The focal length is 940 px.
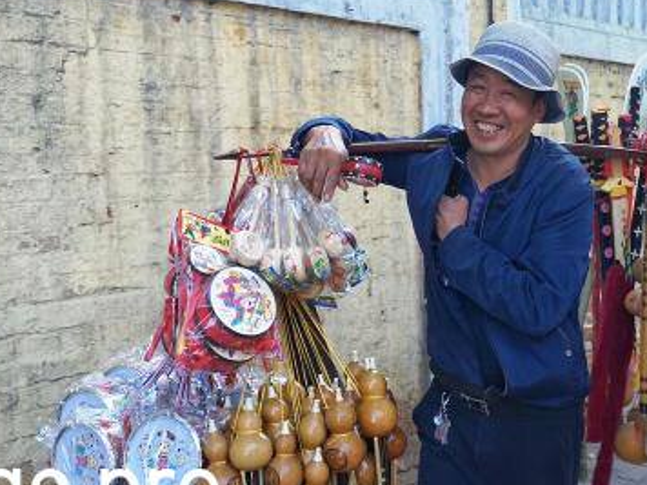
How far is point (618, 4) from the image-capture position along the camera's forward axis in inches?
267

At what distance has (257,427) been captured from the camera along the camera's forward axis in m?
2.36

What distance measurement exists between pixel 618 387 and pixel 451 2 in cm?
250

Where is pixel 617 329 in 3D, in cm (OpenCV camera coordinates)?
(100, 30, 319)

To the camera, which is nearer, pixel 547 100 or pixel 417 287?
pixel 547 100

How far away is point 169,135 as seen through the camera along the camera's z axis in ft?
12.4

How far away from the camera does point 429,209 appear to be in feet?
8.24

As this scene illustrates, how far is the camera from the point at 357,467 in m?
2.55

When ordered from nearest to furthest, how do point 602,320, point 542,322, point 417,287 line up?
point 542,322, point 602,320, point 417,287

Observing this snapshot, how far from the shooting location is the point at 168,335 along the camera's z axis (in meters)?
2.49

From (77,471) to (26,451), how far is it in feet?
3.79

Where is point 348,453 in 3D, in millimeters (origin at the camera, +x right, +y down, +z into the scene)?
(64, 544, 2435)

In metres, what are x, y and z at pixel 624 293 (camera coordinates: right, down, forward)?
(1.04, 0.18, 3.22)

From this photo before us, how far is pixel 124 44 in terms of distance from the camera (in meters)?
3.58

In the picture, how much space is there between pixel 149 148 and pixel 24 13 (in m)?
0.70

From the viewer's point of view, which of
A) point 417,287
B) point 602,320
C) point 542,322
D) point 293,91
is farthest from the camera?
point 417,287

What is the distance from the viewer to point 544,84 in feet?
7.76

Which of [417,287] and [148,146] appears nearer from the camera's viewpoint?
[148,146]

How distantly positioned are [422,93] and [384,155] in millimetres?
2191

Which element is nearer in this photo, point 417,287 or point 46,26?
point 46,26

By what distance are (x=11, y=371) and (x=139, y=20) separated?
139cm

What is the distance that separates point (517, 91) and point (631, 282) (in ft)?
3.74

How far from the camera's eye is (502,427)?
249 centimetres
